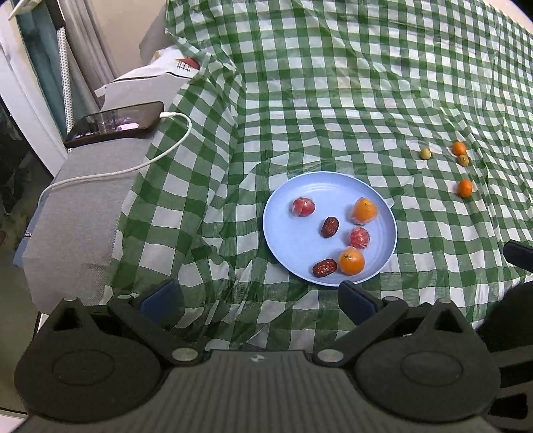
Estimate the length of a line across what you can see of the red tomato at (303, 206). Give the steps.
True span ≈ 3.3 cm
Edge pixels: (292, 206), (314, 206)
Apparent span = 314 − 292 = 22 px
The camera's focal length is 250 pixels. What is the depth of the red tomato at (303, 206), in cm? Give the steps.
Distance = focal length × true span ÷ apparent span = 250 × 3.3 ÷ 22 = 37.5 cm
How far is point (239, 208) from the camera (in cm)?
39.5
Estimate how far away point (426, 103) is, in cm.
50.8
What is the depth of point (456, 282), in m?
0.282
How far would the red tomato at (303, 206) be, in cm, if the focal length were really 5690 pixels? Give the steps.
Distance = focal length × true span ÷ apparent span = 5690 × 3.3 ÷ 22 = 853.5 cm
